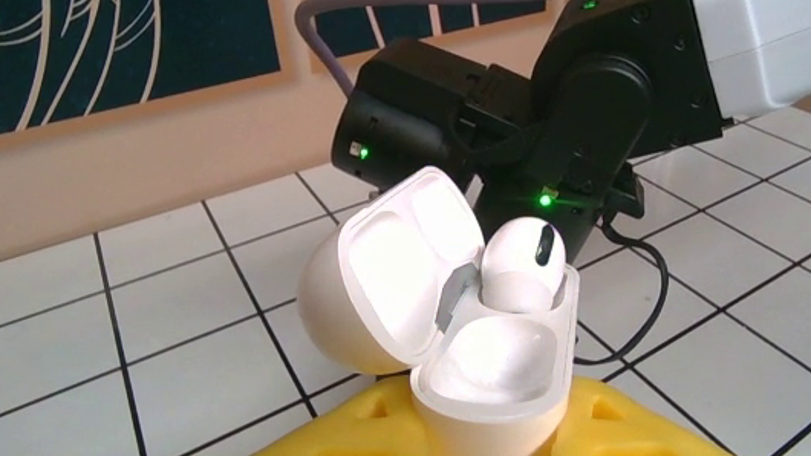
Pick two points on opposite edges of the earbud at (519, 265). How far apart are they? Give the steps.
True size ≈ 1.5 cm
Endpoints: (482, 265), (563, 265)
Size in pixels = 563 − 482 = 81 px
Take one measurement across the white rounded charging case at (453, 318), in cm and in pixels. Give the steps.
True size ≈ 4.0 cm
Endpoints: (371, 205), (543, 441)
Size in pixels = √((543 − 371)² + (441 − 205)²) = 292 px
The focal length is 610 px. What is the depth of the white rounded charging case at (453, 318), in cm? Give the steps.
Depth = focal length × true size ÷ size in pixels = 610 × 4.0 ÷ 292 = 8.4 cm
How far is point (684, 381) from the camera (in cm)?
40.9
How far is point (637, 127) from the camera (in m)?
0.21
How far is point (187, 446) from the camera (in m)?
0.38
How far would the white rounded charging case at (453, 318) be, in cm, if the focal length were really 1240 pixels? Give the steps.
Depth = focal length × true size ÷ size in pixels = 1240 × 4.0 ÷ 292 = 17.0 cm
